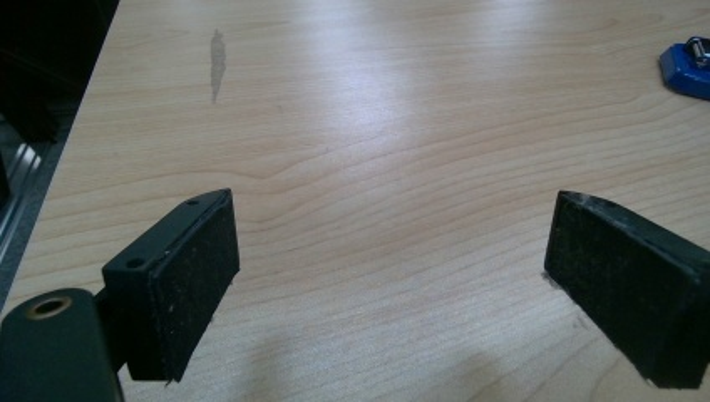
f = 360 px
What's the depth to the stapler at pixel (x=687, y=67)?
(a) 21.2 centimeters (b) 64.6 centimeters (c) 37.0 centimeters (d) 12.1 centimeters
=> a
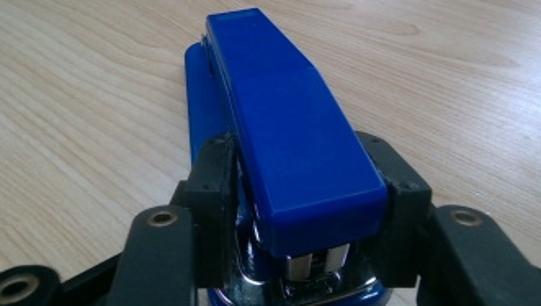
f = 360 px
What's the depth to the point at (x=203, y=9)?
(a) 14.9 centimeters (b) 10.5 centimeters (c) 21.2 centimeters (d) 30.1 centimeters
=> c
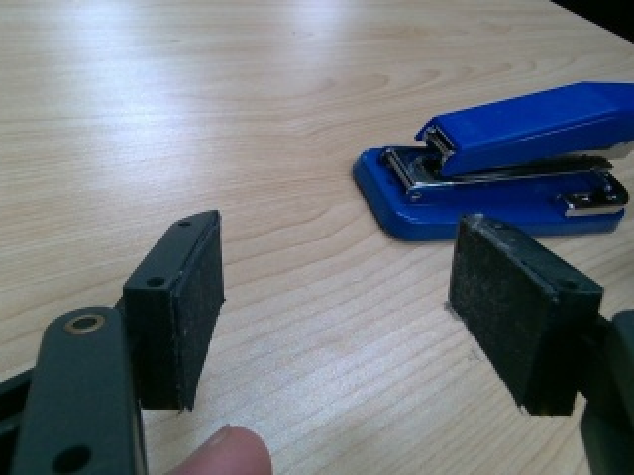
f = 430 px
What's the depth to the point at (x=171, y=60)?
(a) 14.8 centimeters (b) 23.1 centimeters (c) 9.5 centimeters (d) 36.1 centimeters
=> b
